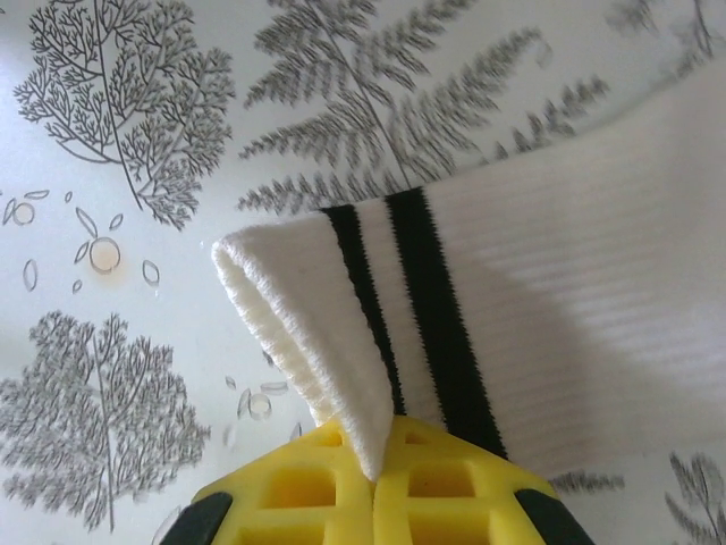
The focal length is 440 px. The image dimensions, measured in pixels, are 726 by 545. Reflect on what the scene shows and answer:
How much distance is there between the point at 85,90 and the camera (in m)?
0.116

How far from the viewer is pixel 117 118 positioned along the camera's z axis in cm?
11.5

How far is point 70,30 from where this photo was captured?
0.115 m

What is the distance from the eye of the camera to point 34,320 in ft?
0.395

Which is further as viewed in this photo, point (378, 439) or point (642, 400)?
point (642, 400)

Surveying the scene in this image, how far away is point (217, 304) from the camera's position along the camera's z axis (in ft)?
0.378

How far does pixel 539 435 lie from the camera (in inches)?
4.10

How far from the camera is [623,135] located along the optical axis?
102mm

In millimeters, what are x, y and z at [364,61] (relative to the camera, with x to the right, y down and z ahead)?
(0, -52, 108)

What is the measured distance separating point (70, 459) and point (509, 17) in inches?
6.41

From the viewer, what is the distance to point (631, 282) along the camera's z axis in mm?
101

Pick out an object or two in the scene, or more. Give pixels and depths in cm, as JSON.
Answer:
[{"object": "cream sock", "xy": [590, 284], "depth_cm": 10.2}]

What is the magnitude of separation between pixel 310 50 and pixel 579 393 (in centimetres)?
10.6

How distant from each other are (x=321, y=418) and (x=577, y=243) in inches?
2.74

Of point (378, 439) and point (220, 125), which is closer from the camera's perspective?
point (378, 439)

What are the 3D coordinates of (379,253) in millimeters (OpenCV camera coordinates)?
(3, -4, 104)

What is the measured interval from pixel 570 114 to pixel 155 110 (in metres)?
0.104

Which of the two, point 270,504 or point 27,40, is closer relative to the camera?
point 270,504
